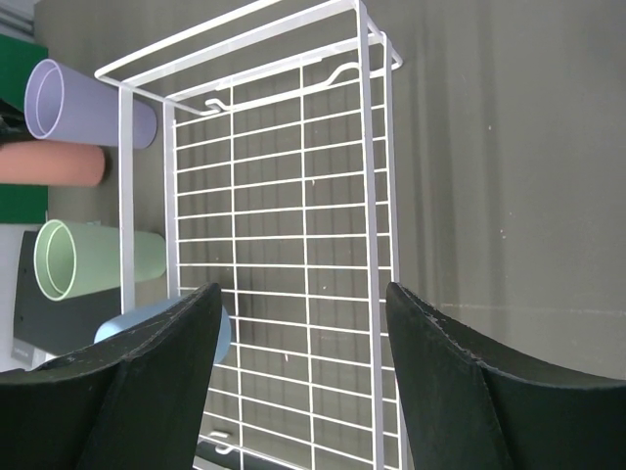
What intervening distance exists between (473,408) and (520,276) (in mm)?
259

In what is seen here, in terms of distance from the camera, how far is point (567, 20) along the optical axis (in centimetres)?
27.9

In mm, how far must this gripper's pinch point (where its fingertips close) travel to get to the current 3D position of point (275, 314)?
274

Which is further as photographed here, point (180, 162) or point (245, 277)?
point (180, 162)

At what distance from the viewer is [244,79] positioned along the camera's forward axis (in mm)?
398

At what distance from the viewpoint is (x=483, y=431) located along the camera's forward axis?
6.7cm

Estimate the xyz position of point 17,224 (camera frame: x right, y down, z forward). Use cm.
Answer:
(-54.9, -2.5, 70.3)

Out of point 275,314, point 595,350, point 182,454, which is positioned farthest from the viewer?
point 275,314

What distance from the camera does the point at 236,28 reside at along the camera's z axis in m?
0.445

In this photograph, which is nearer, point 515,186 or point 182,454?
point 182,454

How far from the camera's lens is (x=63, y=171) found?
50.9 cm

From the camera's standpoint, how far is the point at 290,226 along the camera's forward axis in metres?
0.404

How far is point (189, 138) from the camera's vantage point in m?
0.482

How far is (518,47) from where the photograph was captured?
0.970ft

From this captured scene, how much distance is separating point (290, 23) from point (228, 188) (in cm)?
20.4

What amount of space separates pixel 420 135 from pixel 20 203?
66.1 cm

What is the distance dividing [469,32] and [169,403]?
0.347m

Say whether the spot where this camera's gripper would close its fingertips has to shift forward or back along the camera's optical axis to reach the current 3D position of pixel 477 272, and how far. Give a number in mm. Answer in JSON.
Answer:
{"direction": "forward", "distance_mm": 161}

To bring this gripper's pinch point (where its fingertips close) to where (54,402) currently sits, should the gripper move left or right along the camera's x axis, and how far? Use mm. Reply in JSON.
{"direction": "left", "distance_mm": 31}

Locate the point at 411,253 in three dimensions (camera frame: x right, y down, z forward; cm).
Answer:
(8.7, 1.3, 33.8)

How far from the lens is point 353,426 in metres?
0.356

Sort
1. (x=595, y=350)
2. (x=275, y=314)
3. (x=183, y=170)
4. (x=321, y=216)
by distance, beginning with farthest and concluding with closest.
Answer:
(x=183, y=170), (x=275, y=314), (x=321, y=216), (x=595, y=350)

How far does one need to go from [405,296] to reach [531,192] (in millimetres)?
221

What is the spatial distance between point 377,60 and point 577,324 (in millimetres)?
275

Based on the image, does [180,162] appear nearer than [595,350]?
No

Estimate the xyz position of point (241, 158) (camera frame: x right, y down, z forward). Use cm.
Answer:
(-8.2, -9.2, 44.0)

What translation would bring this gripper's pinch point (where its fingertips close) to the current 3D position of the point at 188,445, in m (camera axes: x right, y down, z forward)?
(-0.031, 0.038, -0.043)
